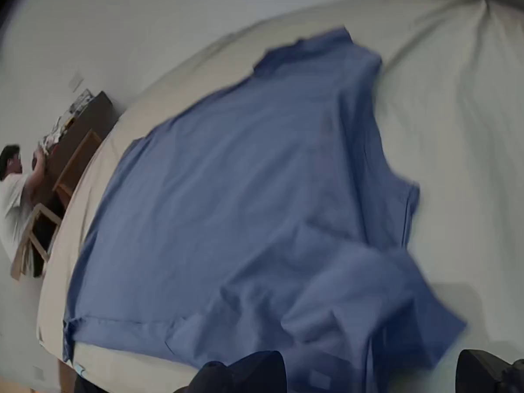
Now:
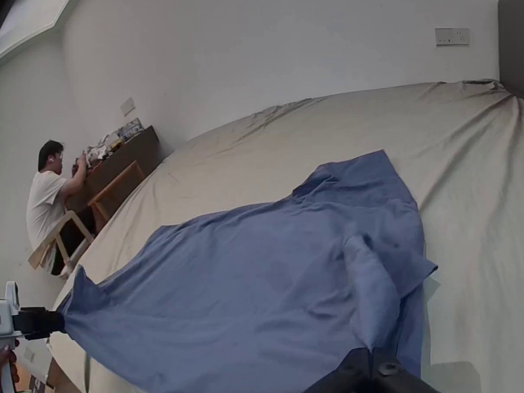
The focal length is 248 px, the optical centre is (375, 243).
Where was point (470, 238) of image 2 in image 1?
[443, 85]
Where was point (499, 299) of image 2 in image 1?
[485, 131]
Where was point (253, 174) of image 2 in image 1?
[207, 87]
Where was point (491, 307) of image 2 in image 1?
[477, 137]
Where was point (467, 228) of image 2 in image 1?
[438, 78]
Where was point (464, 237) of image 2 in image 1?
[437, 84]
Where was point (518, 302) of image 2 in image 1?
[508, 134]
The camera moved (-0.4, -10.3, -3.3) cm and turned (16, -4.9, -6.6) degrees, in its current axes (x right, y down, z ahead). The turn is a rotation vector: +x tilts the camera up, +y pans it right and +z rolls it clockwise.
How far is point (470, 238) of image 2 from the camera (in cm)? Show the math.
Same point in image 1: (443, 85)
Lens distortion: too large to triangulate
Depth by eye ≈ 33.8 cm
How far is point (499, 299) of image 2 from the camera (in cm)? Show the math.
Same point in image 1: (485, 131)
Lens distortion: too large to triangulate
Depth by eye ≈ 26.5 cm
